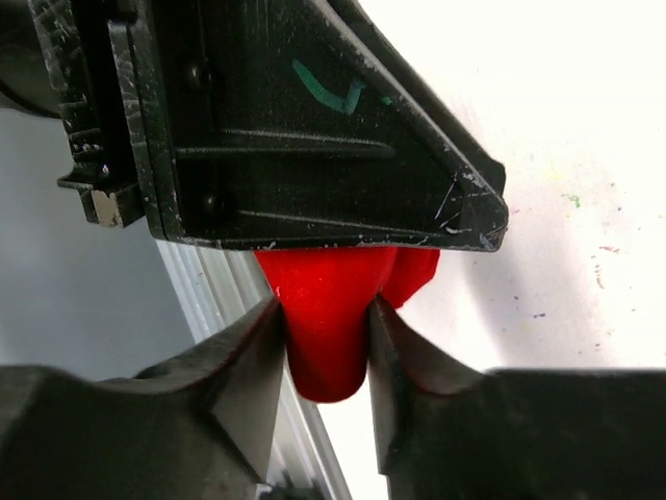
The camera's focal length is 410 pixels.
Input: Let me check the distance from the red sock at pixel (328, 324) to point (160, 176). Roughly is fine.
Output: The vector from the red sock at pixel (328, 324) to point (160, 176) has a length of 61 millimetres.
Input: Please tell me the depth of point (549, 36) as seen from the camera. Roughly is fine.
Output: The camera's distance to point (549, 36) comes out to 204 millimetres.
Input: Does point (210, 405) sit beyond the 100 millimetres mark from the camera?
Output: no
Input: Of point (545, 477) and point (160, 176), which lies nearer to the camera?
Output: Between point (545, 477) and point (160, 176), the lens is nearest to point (545, 477).
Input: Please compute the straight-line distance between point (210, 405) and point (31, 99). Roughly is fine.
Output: From point (210, 405) to point (31, 99) it is 101 millimetres.
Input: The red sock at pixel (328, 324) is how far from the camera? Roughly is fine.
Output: The camera is separated from the red sock at pixel (328, 324) by 121 millimetres.
